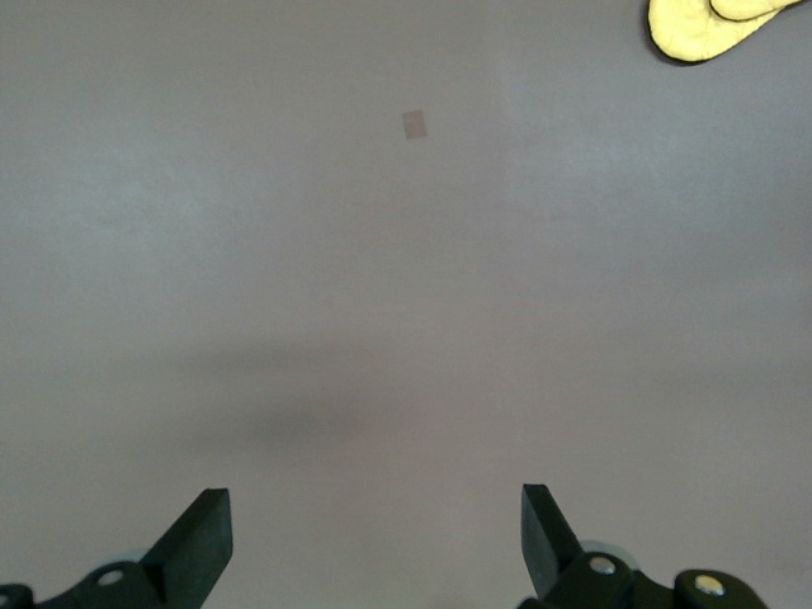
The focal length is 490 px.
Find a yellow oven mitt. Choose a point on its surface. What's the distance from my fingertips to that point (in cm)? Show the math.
Where the fingertips would meet: pixel (379, 495), depth ≈ 16.4 cm
Yellow oven mitt: pixel (689, 31), depth ≈ 51.3 cm
Forward = object depth - fingertip depth = 51.3 - 16.4 = 34.9 cm
Right of the fingertips ≈ 30.5 cm
Down from the fingertips ≈ -35.6 cm
Total distance = √(forward² + right² + down²) = √(34.9² + 30.5² + (-35.6)²) = 58.4 cm
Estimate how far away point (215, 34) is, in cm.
55.7
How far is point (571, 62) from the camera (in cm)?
53.6
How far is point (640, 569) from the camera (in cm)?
61.0
